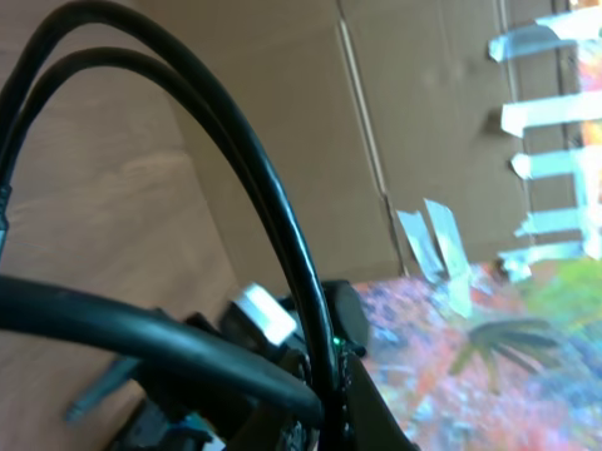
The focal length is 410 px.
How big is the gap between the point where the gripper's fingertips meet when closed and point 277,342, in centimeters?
16.9

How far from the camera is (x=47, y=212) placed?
61.7 centimetres

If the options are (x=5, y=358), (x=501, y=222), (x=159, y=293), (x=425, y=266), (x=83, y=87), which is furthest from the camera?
(x=425, y=266)

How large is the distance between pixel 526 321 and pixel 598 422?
410 mm

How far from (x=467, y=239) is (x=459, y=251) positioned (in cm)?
3.5

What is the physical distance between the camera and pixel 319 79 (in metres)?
0.865

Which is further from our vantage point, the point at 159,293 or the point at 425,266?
the point at 425,266

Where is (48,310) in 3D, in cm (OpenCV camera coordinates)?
(-2.6, 0.9, 4.3)

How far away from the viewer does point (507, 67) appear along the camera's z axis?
783 mm

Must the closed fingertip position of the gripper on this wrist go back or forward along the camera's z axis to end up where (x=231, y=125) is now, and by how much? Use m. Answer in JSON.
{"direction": "back", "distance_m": 0.017}

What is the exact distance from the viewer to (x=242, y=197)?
1.015 meters

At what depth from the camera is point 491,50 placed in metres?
0.778

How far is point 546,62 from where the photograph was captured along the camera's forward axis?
765 millimetres

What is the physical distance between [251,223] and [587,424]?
3.594 feet

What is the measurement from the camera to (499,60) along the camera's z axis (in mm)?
782

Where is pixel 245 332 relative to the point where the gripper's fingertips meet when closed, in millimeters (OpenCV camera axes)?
(-42, 37, 179)

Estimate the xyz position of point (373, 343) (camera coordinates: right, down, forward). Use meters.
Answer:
(0.202, 0.331, 1.126)

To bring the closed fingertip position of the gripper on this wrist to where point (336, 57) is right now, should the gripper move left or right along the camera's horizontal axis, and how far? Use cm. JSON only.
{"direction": "right", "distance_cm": 6.9}

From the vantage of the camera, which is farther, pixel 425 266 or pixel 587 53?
pixel 425 266

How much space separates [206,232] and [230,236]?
0.072 meters

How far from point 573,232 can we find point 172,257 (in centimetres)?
89.4

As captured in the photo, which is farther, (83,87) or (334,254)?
(334,254)

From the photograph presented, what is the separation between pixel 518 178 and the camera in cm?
86.5

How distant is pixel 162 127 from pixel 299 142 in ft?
1.000

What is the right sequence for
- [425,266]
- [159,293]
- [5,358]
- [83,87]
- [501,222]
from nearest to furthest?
1. [5,358]
2. [83,87]
3. [159,293]
4. [501,222]
5. [425,266]

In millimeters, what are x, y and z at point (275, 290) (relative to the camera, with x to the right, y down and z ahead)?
(-67, 173, 1102)

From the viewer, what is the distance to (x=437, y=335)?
42.32 inches
